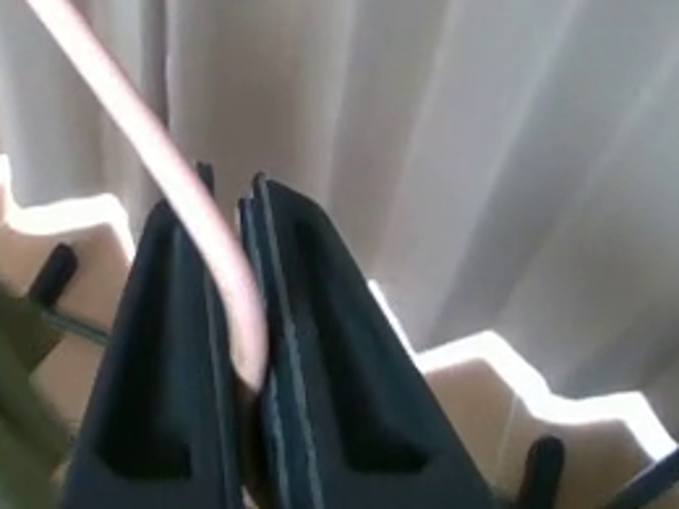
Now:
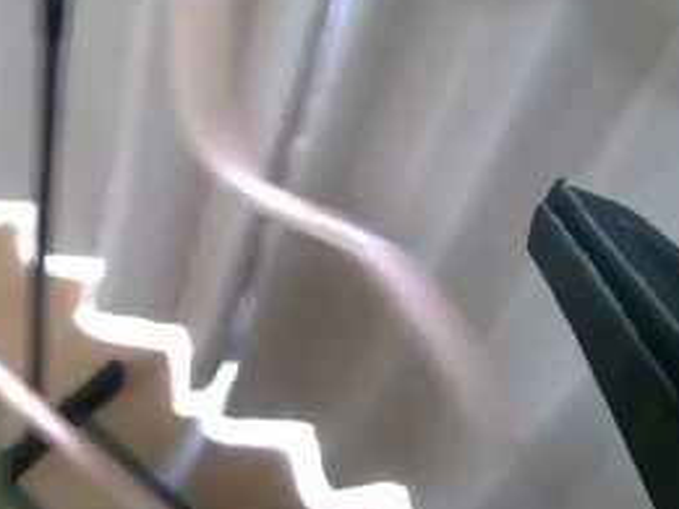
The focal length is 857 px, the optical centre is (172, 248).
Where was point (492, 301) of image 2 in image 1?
[413, 76]
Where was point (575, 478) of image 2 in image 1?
[539, 227]
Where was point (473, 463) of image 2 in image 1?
[437, 242]
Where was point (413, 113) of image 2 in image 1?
out of view
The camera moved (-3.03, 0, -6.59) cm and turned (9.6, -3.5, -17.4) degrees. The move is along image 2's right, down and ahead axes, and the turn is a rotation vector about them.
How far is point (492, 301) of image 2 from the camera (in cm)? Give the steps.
In image 1: (413, 76)
Lens distortion: small
With the camera's turn undone = (413, 76) rotated by (-9.6, 3.5, 17.4) degrees = (486, 306)
Shift in x = 486 - 492 = -6 px, too small to triangulate
Depth by eye: about 88.9 cm
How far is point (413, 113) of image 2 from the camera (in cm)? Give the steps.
In image 1: out of view, so can't triangulate
Depth by eye: about 81.8 cm
